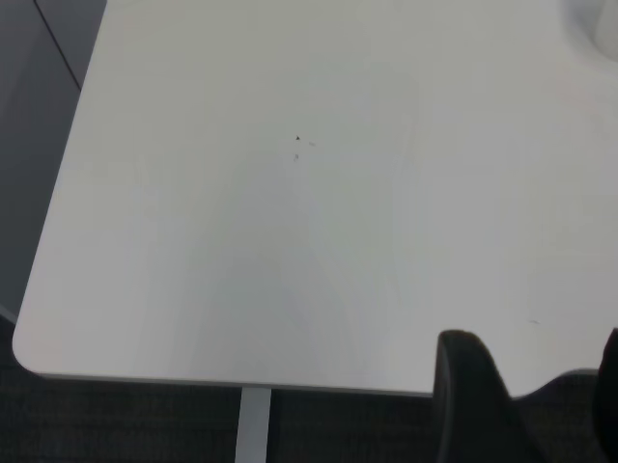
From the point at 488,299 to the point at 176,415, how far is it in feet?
3.06

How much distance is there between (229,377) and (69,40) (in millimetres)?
828

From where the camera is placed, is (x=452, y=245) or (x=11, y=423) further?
(x=11, y=423)

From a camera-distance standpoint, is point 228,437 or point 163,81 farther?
point 228,437

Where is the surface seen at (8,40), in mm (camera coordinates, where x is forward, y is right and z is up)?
(895, -460, 299)

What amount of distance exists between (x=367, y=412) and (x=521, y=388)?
819 millimetres

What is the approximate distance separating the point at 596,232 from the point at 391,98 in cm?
22.7

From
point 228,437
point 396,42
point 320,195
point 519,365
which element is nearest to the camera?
point 519,365

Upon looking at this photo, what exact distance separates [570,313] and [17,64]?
34.11 inches

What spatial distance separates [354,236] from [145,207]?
192mm

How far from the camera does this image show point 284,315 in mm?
492

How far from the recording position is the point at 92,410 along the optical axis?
1263 mm

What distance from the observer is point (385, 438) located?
1.22 metres

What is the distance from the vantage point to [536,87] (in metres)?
0.59

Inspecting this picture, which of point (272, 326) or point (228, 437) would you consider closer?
point (272, 326)

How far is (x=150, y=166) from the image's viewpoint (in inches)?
21.95

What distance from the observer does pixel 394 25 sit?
633 mm

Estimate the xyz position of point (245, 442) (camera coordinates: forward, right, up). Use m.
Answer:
(1.206, -0.141, -0.414)

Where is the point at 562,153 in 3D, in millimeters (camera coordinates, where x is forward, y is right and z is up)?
(560, 232, 80)

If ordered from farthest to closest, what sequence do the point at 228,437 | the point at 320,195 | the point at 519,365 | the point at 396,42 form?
the point at 228,437
the point at 396,42
the point at 320,195
the point at 519,365

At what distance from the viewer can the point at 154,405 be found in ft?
4.15

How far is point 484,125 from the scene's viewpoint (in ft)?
1.89

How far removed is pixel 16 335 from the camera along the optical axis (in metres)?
0.49
